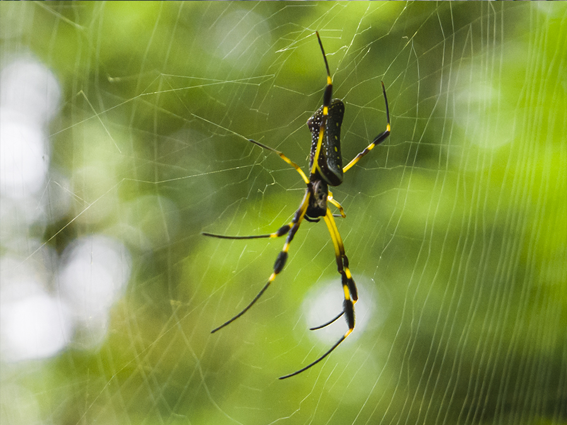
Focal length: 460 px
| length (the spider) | 10.0 cm. |
